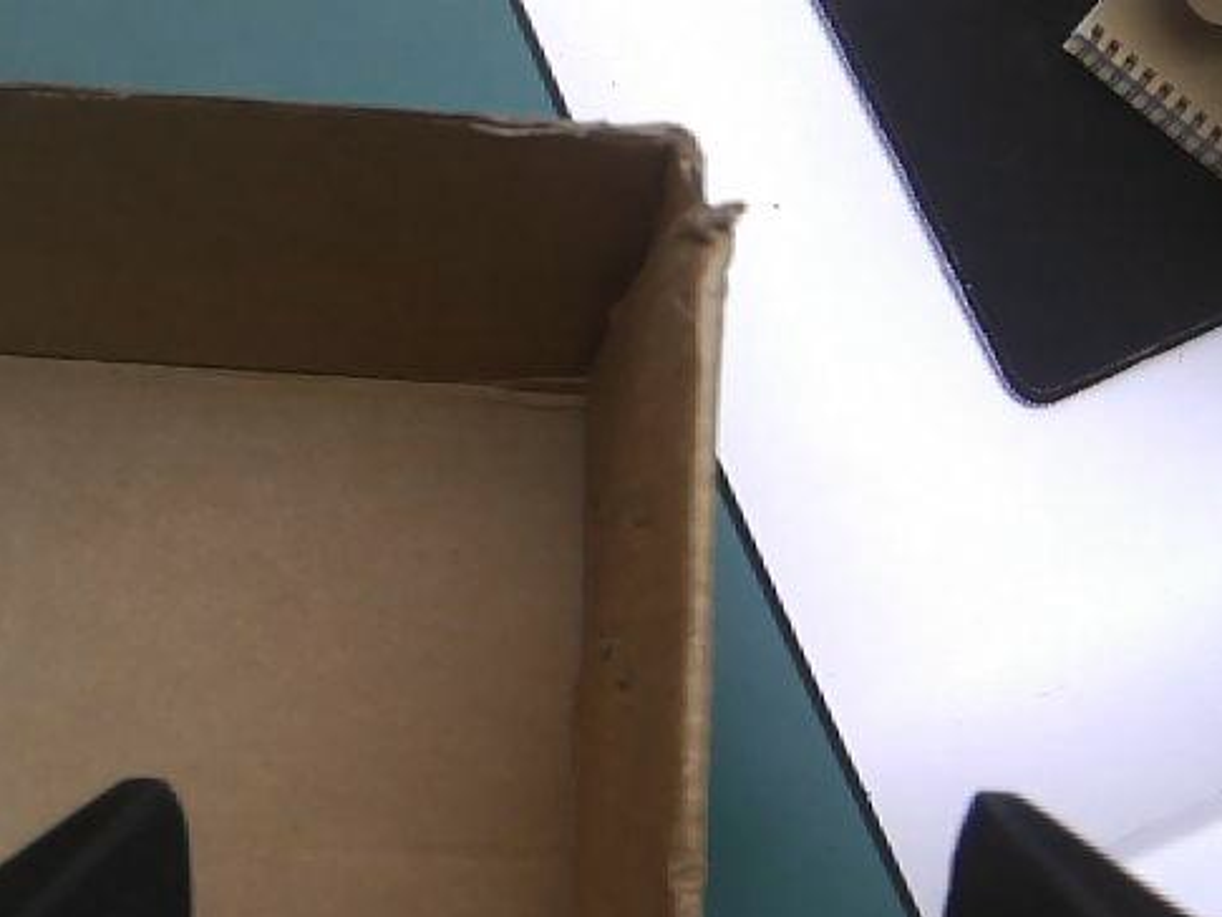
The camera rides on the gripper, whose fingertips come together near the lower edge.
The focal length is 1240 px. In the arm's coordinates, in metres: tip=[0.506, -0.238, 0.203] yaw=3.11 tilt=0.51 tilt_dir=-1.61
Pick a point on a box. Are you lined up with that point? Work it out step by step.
Box: pixel (238, 452)
Spot straight below the gripper: (553, 800)
Gap right in the picture ≈ -0.067 m
Gap up in the picture ≈ 0.070 m
Picture right, in the arm's axes = (cos(yaw), sin(yaw)) = (cos(3.11), sin(3.11)) = (-1.000, 0.032)
Picture up, in the arm's axes = (-sin(yaw), cos(yaw)) = (-0.032, -1.000)
Move = gap right * picture right + gap up * picture up = -0.067 * (-1.000, 0.032) + 0.070 * (-0.032, -1.000) = (0.065, -0.072) m
Target = tip + move = (0.506, -0.238) + (0.065, -0.072) = (0.571, -0.310) m
Distance to move = sqrt(0.065^2 + (-0.072)^2) = 0.097 m
Lined up (within 0.02 m)? 0.097 >= 0.02, so no
